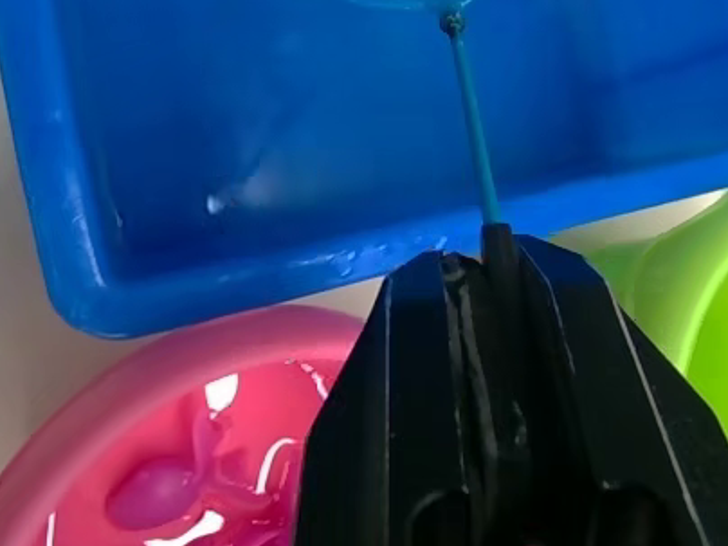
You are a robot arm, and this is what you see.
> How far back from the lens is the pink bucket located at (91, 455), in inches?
That's 6.1 in.
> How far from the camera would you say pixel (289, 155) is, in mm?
It's roughly 200 mm from the lens.
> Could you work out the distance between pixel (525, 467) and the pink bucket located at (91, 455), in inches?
Estimated: 4.7 in.
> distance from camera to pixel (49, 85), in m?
I'd estimate 0.140 m.
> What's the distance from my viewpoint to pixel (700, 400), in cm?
I'd say 6.3 cm.
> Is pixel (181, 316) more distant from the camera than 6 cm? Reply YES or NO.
YES
